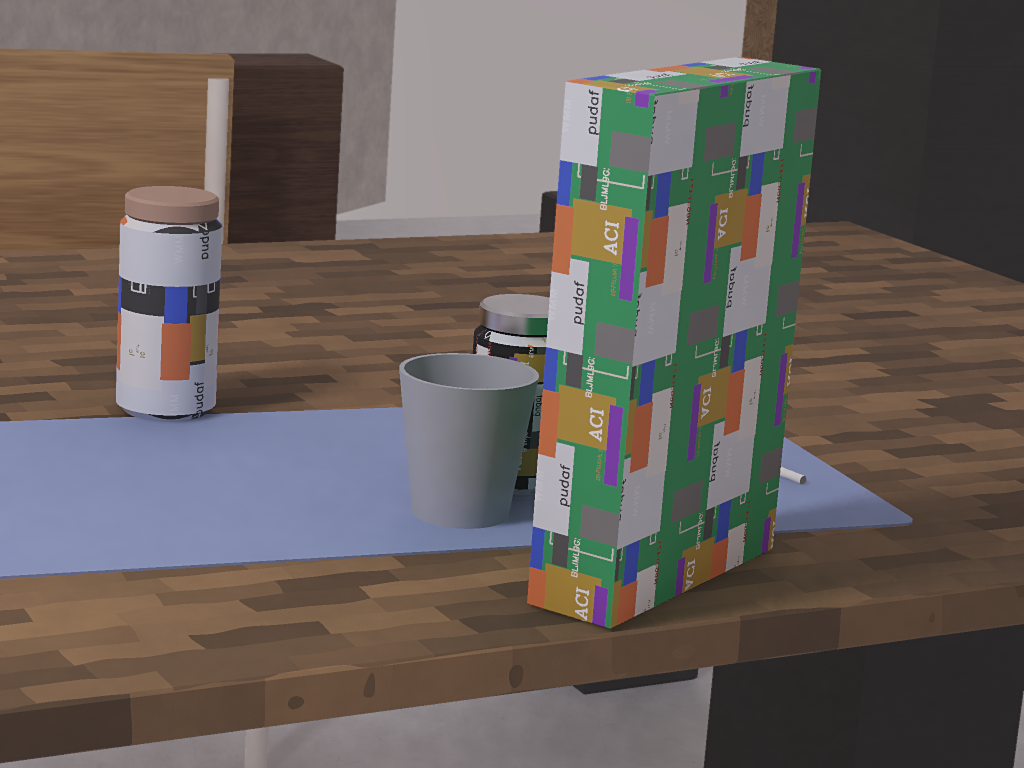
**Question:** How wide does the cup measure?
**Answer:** 0.07 meters.

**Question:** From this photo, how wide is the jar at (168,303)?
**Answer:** 0.07 meters.

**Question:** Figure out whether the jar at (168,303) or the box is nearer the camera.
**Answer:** The box.

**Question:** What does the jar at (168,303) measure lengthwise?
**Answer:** 0.16 meters.

